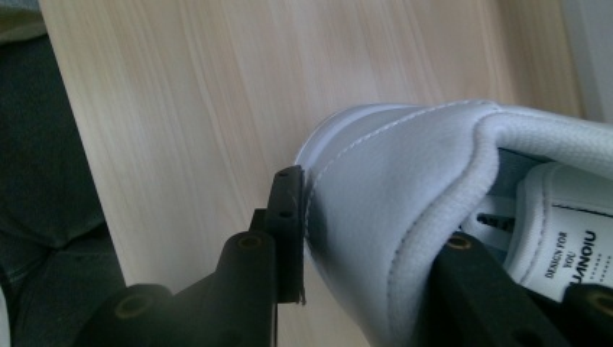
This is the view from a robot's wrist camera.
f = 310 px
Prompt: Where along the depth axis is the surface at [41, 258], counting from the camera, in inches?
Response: approx. 12.9 inches

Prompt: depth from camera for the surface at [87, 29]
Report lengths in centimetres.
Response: approx. 19.2 centimetres

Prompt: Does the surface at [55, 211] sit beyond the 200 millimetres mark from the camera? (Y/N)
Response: Y

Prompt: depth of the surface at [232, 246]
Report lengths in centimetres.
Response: approx. 7.2 centimetres

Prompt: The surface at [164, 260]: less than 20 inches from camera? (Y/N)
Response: Y

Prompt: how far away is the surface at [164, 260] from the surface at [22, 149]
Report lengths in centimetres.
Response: approx. 20.0 centimetres

